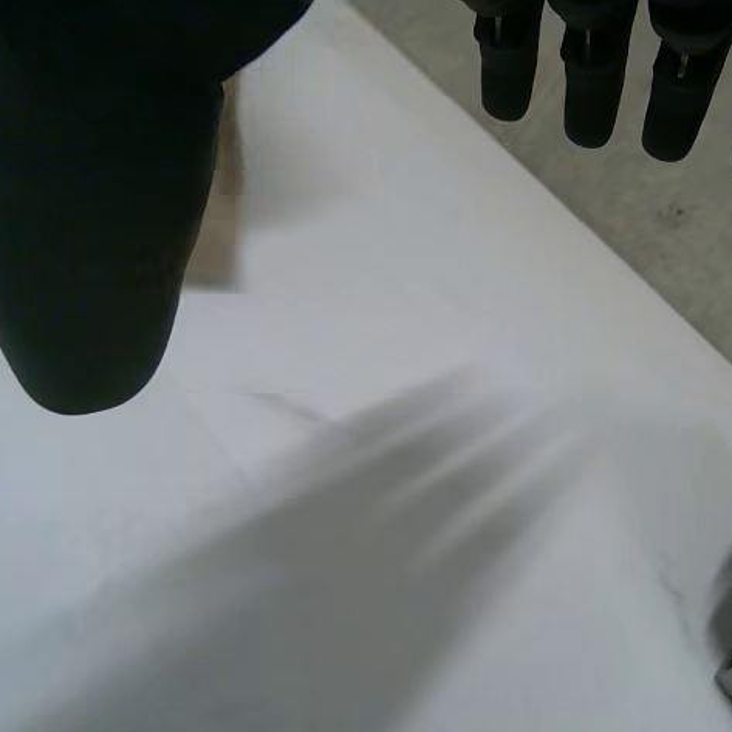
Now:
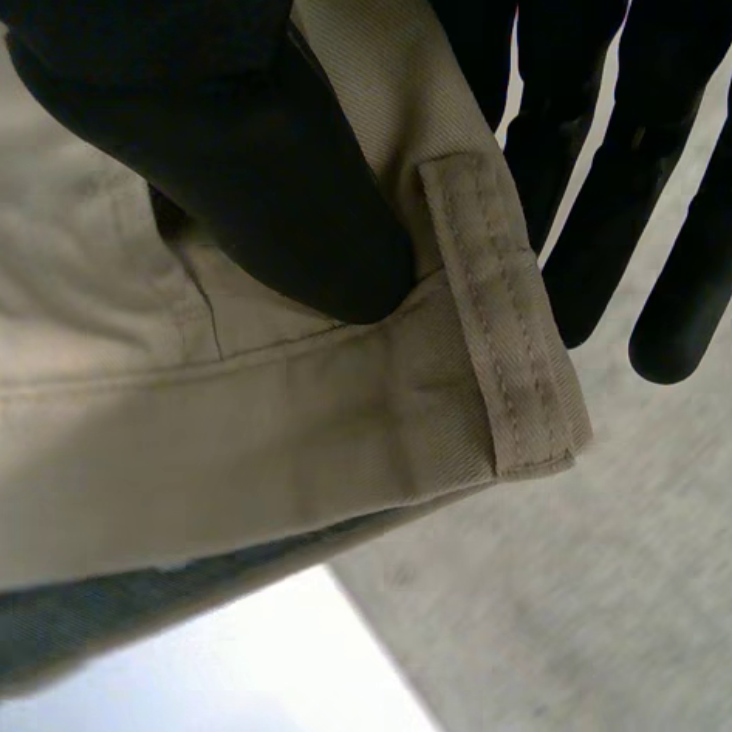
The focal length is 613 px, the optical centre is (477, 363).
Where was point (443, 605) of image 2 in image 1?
[727, 238]
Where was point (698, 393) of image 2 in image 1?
out of view
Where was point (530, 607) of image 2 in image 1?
out of view
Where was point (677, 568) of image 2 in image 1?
out of view
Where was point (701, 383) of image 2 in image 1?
out of view
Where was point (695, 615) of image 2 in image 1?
out of view
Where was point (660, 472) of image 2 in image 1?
out of view
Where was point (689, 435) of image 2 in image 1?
out of view
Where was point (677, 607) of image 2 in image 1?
out of view
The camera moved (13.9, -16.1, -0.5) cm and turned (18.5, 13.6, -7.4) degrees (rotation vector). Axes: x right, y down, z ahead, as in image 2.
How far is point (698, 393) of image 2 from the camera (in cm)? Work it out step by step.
Same point in image 1: out of view, so can't triangulate
Estimated depth ~ 61.2 cm
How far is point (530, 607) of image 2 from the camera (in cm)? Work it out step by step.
Same point in image 1: out of view, so can't triangulate
Estimated depth ~ 64.2 cm
